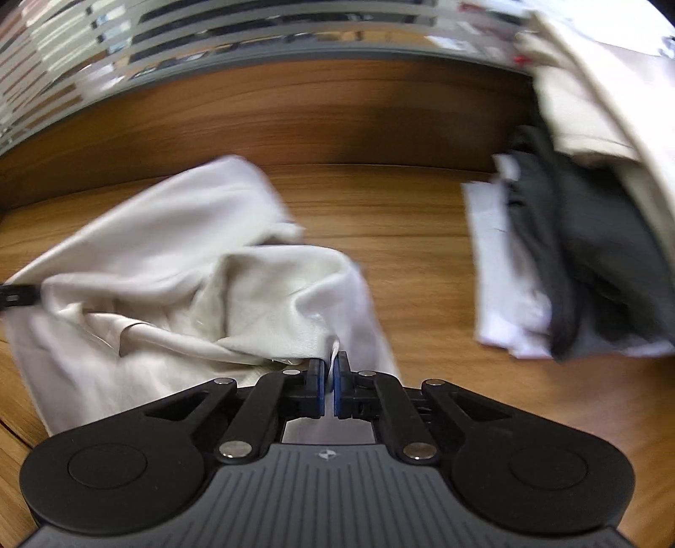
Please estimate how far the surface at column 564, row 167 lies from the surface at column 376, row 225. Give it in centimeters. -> approx. 16.8 cm
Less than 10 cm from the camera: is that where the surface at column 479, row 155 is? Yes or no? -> no
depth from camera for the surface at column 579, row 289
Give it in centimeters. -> approx. 15.3 cm
